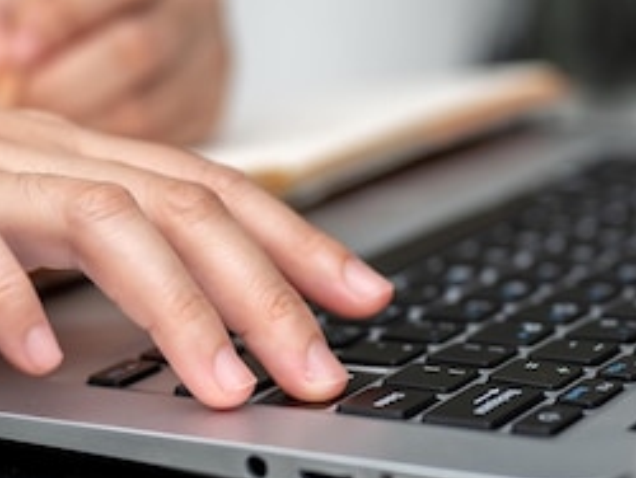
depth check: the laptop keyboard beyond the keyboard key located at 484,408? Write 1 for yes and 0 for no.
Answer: 1
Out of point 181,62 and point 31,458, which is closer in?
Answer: It looks like point 31,458 is nearer.
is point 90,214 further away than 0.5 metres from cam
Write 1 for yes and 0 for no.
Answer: 1
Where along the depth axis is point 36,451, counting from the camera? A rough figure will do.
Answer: Close to 0.75 metres.
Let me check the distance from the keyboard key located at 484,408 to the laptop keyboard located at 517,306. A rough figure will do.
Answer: I'd say 0.11 metres.
